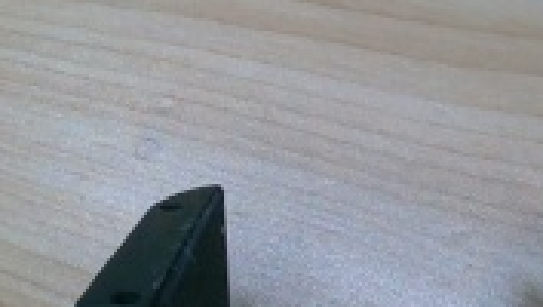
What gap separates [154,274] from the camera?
0.236ft

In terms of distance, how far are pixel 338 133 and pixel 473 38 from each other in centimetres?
3.9

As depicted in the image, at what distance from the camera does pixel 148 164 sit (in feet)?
0.432

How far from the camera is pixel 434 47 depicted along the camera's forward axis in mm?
144

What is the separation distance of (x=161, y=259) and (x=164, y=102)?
69mm

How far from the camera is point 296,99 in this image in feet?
0.455

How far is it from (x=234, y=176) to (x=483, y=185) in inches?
1.87

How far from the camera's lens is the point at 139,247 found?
0.259 ft

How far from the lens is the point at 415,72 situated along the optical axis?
0.141 meters

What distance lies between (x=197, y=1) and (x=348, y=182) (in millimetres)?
57

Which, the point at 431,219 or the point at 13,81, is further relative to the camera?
the point at 13,81

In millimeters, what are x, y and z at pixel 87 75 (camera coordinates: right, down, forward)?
(-38, -16, 145)

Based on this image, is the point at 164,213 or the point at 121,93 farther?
the point at 121,93

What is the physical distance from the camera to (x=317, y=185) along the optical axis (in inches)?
5.00

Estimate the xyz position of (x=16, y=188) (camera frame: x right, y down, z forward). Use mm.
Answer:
(-47, 7, 131)

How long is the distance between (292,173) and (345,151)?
0.037ft

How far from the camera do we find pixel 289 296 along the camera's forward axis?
0.377ft

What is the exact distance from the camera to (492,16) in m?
0.148

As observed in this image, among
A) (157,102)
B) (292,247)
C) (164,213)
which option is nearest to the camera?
(164,213)

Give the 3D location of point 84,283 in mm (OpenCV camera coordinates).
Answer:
(-32, 23, 118)

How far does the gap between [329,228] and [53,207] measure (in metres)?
0.051

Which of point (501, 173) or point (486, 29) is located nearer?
point (501, 173)

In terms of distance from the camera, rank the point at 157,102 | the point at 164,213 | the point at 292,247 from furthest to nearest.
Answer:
the point at 157,102 > the point at 292,247 > the point at 164,213
